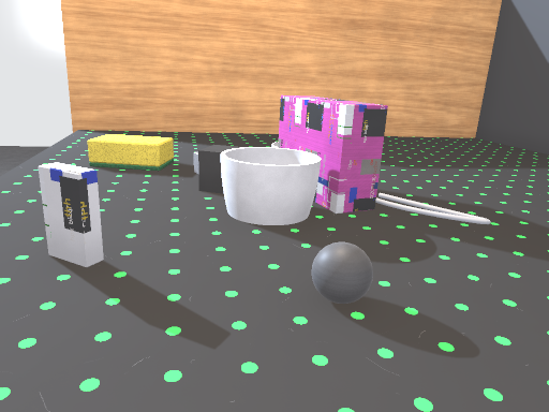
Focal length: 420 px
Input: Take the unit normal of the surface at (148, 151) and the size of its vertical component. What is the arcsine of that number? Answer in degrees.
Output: ~0°.
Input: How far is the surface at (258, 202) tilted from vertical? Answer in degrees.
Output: ~9°.
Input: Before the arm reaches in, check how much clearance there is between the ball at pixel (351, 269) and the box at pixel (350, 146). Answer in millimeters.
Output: ~165 mm.
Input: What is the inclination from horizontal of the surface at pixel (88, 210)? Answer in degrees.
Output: ~90°.
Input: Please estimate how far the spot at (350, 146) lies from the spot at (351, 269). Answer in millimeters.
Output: ~211 mm.
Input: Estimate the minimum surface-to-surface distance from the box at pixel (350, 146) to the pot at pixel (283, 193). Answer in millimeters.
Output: ~16 mm.
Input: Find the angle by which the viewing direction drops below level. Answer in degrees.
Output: ~17°.
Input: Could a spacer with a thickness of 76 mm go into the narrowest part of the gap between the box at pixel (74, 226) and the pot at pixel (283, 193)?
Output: Yep.
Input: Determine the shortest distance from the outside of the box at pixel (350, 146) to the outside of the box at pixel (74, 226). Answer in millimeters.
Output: ~242 mm.
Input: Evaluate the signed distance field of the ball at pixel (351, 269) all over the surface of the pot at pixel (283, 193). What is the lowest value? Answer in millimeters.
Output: ~119 mm.
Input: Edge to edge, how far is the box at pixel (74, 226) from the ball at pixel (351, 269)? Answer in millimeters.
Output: ~159 mm.
